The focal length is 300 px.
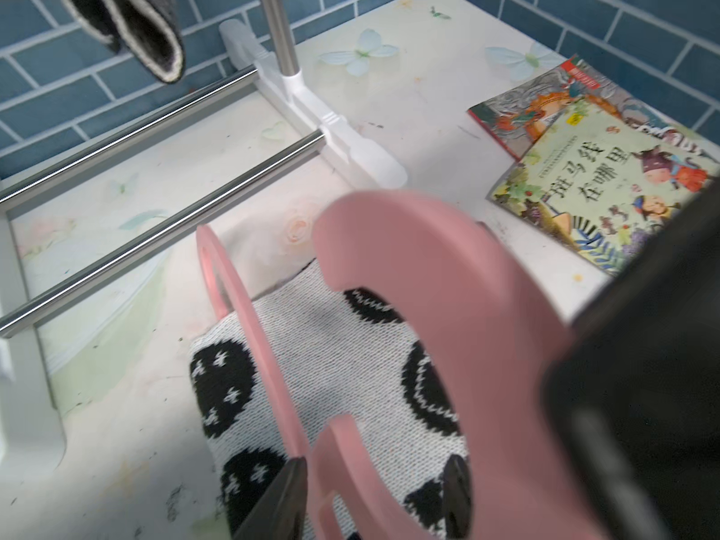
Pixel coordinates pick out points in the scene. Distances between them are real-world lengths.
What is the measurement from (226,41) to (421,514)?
1.851 ft

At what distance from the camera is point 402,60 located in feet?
1.47

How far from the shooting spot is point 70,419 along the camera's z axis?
258 mm

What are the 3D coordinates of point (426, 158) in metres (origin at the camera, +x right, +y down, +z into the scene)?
(0.078, -0.120, 0.355)

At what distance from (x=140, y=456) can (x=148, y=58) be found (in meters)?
0.26

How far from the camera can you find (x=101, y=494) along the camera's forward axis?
0.745ft

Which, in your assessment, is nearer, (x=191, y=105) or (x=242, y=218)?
(x=242, y=218)

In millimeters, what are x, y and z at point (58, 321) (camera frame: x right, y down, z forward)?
(-289, 47, 303)

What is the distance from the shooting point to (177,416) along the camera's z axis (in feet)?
0.82

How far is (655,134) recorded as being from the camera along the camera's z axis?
1.086 feet

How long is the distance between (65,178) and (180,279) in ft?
0.66

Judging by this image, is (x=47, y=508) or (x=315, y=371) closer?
(x=315, y=371)

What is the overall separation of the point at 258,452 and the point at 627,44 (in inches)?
23.55

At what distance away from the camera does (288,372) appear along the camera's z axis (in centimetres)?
19.9

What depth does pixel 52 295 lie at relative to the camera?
0.932 ft

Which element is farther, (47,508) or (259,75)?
(259,75)

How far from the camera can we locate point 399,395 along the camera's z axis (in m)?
0.18
